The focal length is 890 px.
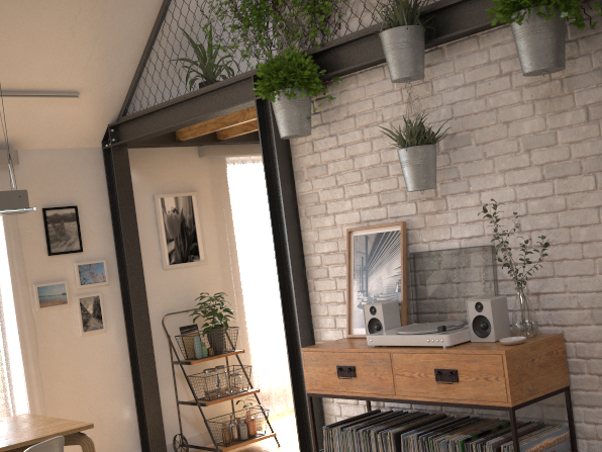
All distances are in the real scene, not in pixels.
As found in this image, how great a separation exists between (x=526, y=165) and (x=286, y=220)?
159cm

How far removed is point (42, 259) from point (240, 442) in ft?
6.31

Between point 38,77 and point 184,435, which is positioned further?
point 184,435

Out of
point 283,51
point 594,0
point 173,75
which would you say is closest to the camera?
point 594,0

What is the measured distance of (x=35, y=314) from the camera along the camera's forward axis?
617cm

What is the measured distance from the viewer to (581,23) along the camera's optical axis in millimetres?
3640

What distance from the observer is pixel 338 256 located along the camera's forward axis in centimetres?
495

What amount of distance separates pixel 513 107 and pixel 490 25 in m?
0.38

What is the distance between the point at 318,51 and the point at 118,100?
6.93ft

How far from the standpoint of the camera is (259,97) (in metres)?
5.20

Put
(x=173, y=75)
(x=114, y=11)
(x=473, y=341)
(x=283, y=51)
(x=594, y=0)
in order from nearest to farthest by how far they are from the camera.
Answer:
(x=594, y=0) < (x=473, y=341) < (x=283, y=51) < (x=114, y=11) < (x=173, y=75)

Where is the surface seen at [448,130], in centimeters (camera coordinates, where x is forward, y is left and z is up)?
(430, -71, 45)

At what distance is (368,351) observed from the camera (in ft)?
13.8

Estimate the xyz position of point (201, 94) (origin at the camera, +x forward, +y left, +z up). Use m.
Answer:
(5.64, 0.62, 0.82)

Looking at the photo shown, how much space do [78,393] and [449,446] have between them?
10.9 ft

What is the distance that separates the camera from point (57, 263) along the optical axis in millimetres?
6312

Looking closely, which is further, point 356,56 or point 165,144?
point 165,144

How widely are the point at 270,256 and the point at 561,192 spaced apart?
3.90 metres

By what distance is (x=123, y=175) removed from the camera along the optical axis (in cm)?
653

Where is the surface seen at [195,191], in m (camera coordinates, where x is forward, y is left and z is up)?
(7.14, 0.84, 0.27)

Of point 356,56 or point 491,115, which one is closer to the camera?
point 491,115

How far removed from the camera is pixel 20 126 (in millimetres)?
6073

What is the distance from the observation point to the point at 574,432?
12.7 feet
